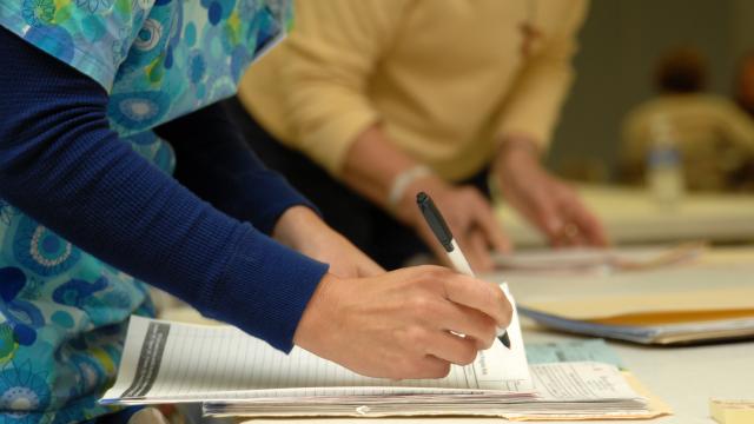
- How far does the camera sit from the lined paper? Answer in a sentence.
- The distance between the camera and the lined paper comes out to 3.4 ft.
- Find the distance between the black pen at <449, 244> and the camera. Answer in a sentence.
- The black pen at <449, 244> sits 3.1 ft from the camera.
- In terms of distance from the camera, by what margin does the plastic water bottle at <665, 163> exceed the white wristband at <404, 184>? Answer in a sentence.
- Relative to the white wristband at <404, 184>, the plastic water bottle at <665, 163> is further back by 3.9 ft.
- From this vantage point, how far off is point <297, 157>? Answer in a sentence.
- Point <297, 157> appears at a camera distance of 6.0 ft.
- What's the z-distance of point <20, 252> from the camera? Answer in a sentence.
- Point <20, 252> sits 3.3 ft from the camera.
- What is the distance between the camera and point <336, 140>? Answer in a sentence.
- The distance from the camera to point <336, 140> is 5.7 ft.
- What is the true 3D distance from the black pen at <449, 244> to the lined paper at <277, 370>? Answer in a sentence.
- distance from the black pen at <449, 244> to the lined paper at <277, 370> is roughly 0.6 ft
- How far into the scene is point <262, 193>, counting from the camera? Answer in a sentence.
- In camera coordinates, point <262, 193> has a depth of 3.9 ft.
